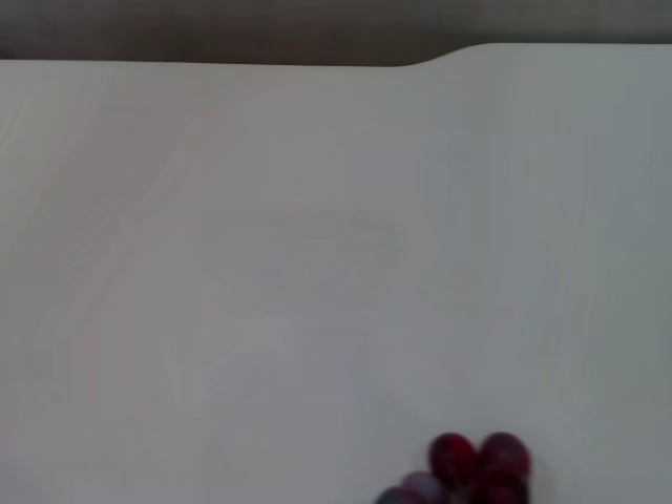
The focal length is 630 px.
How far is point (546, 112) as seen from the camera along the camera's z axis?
396 millimetres

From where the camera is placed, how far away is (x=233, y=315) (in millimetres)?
320

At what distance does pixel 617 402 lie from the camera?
11.72 inches

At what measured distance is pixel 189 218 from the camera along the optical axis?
0.360 metres

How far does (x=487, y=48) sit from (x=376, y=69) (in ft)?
0.252

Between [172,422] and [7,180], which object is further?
[7,180]

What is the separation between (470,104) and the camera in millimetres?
404

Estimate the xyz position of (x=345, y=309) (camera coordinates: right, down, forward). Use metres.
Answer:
(0.001, 0.028, 0.319)

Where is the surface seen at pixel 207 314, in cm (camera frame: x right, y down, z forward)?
(-6.9, 3.1, 32.2)

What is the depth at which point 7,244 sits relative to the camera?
35.7 cm

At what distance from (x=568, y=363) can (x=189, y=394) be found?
0.591 feet

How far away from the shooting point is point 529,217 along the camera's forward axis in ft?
1.138

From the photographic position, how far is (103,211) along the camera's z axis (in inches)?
14.46

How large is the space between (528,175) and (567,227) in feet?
0.129

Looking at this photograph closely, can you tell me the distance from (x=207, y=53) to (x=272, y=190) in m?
0.182

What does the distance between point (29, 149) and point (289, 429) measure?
0.836 ft

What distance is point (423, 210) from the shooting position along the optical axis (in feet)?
1.157

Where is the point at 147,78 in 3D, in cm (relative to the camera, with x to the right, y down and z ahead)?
(-13.5, -12.1, 44.2)

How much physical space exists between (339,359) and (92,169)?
0.201 meters

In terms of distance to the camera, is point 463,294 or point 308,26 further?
point 308,26
